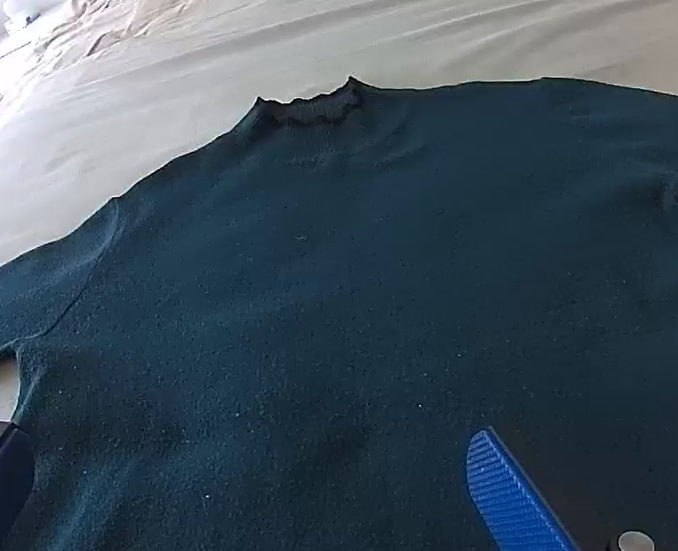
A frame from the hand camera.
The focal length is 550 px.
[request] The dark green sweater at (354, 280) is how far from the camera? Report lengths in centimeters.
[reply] 33.5 cm from the camera.
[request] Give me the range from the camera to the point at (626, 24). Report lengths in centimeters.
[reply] 49.2 cm.
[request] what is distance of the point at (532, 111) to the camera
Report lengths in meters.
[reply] Roughly 0.404 m.
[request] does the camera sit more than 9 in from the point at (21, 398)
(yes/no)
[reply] yes
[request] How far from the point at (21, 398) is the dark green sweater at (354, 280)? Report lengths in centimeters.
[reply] I'd say 24.9 cm.
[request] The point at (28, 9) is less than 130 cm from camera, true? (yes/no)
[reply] no
